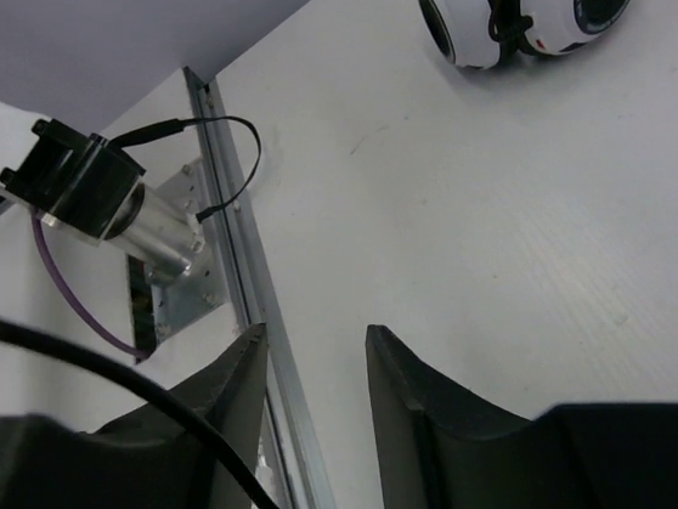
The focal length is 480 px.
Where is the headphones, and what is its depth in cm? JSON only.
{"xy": [487, 12], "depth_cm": 32.7}
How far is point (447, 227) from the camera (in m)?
0.354
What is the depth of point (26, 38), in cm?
57.2
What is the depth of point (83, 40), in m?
0.592
